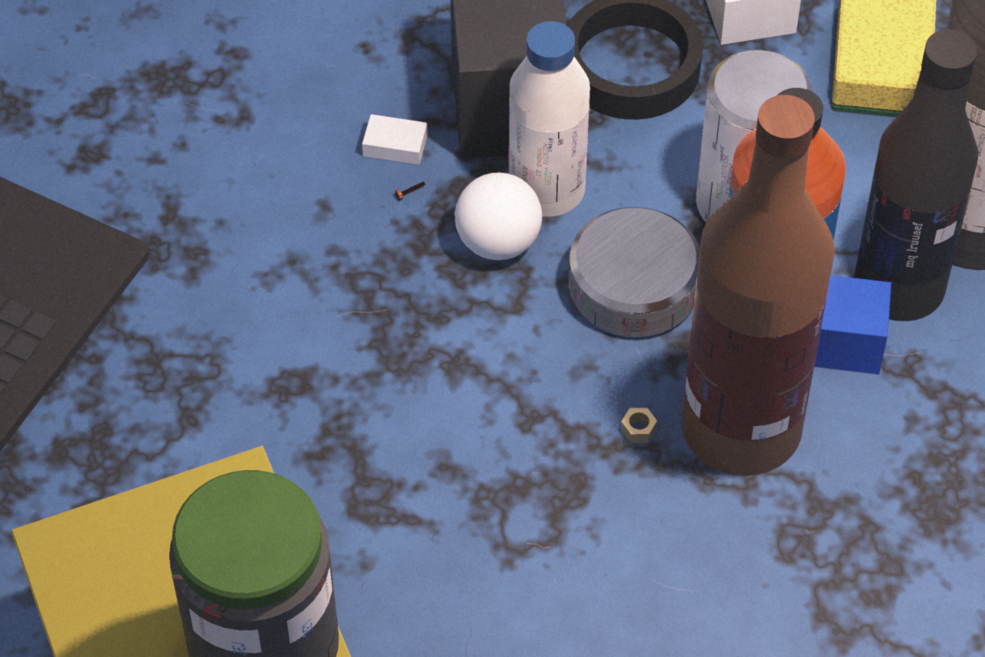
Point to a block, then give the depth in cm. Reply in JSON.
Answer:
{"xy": [395, 139], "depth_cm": 172.2}

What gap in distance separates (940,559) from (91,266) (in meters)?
0.573

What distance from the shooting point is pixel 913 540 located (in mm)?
1558

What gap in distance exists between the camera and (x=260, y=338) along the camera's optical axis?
5.398 ft

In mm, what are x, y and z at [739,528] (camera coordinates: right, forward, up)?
(151, 1563, -122)

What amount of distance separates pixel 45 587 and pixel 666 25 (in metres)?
0.623

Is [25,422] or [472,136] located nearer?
[25,422]

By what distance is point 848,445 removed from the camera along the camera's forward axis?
1598 mm

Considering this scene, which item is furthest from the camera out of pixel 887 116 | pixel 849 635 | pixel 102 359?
pixel 887 116

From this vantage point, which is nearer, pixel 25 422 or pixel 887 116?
pixel 25 422

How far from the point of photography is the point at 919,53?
1739mm

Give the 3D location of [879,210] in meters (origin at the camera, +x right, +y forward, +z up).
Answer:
(0.239, 1.582, 0.073)

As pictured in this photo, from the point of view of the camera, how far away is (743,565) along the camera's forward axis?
154.9cm

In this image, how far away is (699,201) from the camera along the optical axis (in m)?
1.690

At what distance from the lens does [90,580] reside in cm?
143.8

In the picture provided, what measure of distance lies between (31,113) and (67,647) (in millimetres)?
476

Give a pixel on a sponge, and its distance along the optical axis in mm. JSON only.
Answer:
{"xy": [879, 54], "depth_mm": 1739}

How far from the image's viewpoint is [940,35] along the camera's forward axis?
1.486m

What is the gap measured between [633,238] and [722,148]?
0.083 metres
